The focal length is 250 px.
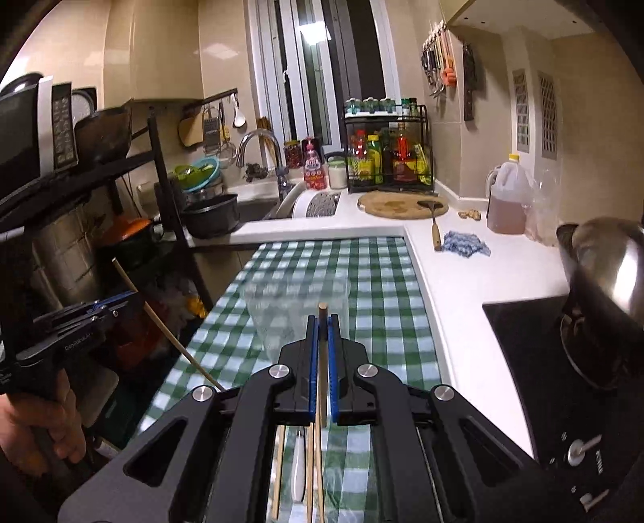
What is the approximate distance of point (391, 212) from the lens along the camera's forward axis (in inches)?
31.17

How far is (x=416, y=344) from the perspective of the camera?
0.404m

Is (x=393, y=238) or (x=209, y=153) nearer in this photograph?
(x=393, y=238)

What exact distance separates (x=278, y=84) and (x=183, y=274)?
3.752ft

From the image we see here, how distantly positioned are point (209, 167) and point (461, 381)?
1.308 m

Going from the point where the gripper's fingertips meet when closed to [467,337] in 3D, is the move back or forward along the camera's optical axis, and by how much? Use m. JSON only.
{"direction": "forward", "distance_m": 0.200}

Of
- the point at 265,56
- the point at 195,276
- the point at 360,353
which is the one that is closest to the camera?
the point at 360,353

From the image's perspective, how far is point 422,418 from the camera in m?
0.060

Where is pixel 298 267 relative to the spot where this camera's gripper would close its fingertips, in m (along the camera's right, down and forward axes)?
(-0.065, -0.024, 0.553)

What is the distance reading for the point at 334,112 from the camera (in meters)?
1.159

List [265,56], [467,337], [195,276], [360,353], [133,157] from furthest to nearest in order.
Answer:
[265,56] → [195,276] → [133,157] → [467,337] → [360,353]

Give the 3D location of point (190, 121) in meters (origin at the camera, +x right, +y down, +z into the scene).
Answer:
(-0.783, -0.845, 1.144)

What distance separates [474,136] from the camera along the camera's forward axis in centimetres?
63.3

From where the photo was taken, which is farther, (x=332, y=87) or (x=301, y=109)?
(x=301, y=109)

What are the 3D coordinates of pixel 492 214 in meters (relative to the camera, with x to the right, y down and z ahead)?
(0.532, -0.153, 0.626)

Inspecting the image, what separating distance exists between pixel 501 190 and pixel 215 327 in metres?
0.851

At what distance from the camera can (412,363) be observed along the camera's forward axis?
371mm

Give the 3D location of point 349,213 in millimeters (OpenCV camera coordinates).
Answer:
(102, -182, 881)

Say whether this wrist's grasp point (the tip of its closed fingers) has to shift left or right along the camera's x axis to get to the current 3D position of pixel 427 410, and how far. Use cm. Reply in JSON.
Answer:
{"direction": "right", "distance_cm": 3.1}

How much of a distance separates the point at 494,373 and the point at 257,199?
50.68 inches

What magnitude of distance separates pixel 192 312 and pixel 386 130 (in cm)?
125.0

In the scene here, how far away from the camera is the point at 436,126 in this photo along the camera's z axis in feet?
2.810

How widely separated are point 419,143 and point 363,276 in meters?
0.761

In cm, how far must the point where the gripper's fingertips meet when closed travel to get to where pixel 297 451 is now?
24.8

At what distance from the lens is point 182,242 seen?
2.809ft

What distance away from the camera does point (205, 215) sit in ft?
2.445
